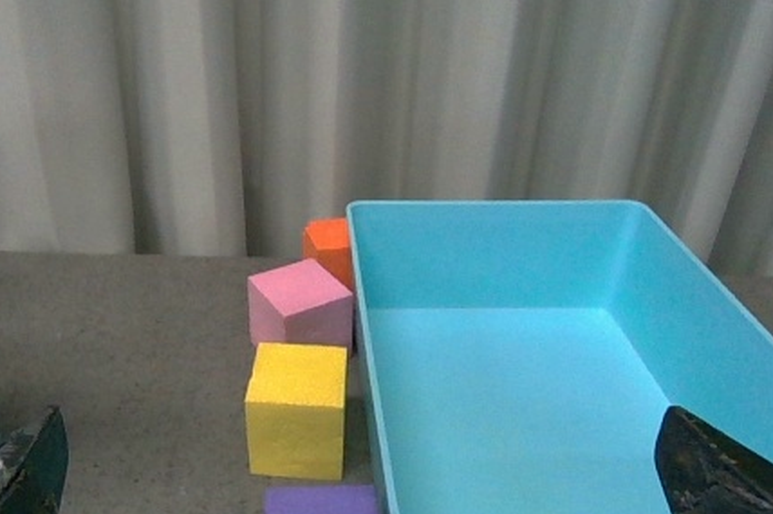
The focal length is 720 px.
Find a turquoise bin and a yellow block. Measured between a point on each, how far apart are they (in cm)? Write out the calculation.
Turquoise bin: pixel (533, 332), depth ≈ 59.5 cm
Yellow block: pixel (297, 390), depth ≈ 43.5 cm
Gap in the image plane ≈ 19.9 cm
Depth gap = 59.5 − 43.5 = 16.0 cm
Distance = √(gap in the image plane² + depth gap²) = √(19.9² + 16.0²) = 25.5 cm
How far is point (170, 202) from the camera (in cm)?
71.8
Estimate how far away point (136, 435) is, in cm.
49.3
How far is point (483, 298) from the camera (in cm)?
62.4
